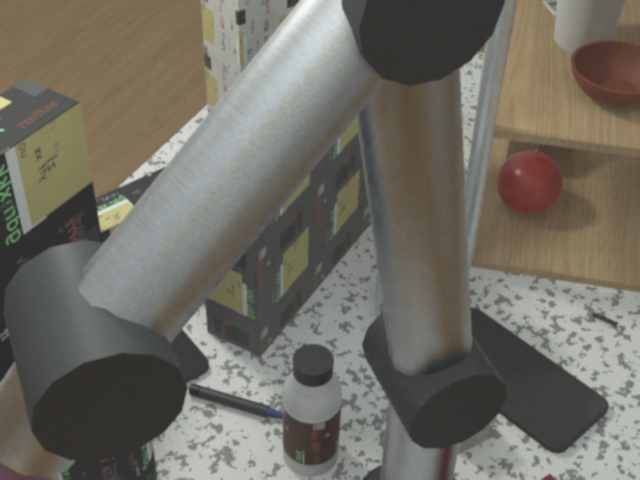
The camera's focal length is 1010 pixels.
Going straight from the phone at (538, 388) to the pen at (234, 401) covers 25 cm.
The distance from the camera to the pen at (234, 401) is 83 cm.
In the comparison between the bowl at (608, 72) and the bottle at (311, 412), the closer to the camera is the bottle.
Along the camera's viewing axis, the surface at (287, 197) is 43 cm out.
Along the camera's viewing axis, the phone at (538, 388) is 85 cm out.
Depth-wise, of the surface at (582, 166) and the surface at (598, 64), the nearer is the surface at (598, 64).
